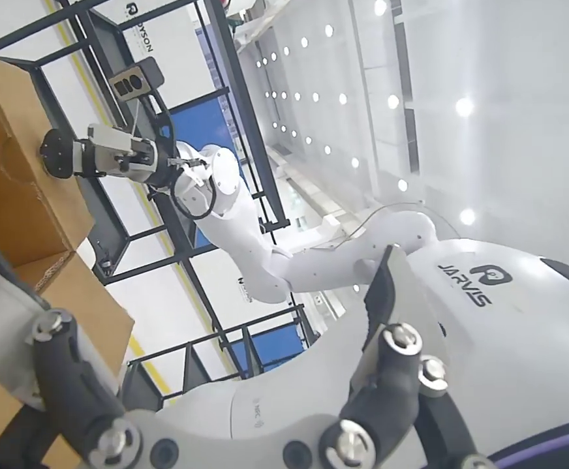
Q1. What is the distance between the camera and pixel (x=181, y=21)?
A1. ~2.54 meters

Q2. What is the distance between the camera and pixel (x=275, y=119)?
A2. ~7.20 meters

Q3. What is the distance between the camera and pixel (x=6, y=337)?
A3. ~0.06 meters

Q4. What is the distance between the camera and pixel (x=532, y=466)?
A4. ~0.26 meters

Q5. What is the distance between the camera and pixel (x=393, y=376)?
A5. ~0.07 meters

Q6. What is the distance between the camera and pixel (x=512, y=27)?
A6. ~3.91 meters

